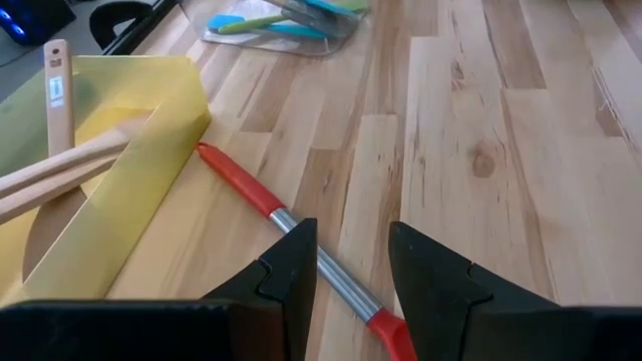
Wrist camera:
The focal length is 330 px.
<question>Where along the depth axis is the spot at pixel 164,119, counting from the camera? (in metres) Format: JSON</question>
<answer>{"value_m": 0.285}</answer>
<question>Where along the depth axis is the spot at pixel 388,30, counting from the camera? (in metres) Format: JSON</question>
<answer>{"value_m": 0.431}</answer>
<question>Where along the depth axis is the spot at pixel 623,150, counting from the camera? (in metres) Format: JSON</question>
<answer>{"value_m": 0.263}</answer>
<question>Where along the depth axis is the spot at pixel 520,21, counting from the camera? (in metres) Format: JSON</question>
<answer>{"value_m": 0.400}</answer>
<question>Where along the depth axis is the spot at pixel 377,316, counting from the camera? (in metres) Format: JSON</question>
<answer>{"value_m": 0.201}</answer>
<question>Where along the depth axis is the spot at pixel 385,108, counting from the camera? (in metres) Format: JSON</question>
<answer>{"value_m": 0.337}</answer>
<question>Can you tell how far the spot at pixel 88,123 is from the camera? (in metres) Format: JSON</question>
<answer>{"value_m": 0.390}</answer>
